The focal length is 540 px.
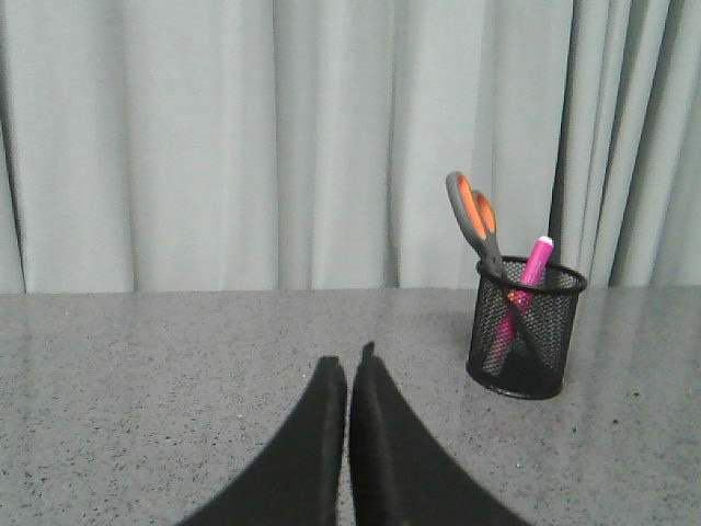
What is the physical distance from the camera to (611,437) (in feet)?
1.30

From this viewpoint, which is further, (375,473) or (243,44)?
(243,44)

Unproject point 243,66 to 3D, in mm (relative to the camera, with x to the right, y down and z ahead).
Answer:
(-107, -174, 539)

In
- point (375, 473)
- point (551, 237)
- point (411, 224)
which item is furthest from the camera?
point (551, 237)

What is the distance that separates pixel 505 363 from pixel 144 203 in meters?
0.42

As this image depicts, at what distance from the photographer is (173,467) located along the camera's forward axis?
1.087 ft

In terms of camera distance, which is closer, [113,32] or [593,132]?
[113,32]

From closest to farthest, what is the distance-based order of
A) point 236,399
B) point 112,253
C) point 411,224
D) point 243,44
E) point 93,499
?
point 93,499 → point 236,399 → point 243,44 → point 112,253 → point 411,224

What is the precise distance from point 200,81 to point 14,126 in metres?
0.18

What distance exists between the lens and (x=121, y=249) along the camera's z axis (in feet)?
1.92

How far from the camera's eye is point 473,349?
1.546 ft

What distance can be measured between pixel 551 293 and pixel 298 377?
0.696ft

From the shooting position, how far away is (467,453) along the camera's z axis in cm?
36.8

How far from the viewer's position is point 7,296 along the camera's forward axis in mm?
556

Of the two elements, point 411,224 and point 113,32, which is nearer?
point 113,32

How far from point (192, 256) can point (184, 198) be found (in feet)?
0.22

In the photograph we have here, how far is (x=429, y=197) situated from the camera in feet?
2.17

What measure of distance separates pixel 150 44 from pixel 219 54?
0.07 meters

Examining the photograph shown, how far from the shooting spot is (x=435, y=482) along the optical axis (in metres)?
0.07

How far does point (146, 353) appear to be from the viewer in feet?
1.52

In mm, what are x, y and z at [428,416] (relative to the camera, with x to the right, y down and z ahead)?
(58, 131, 405)

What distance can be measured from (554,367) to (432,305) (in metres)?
0.20

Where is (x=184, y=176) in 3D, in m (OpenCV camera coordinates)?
(-0.184, -0.071, 0.599)
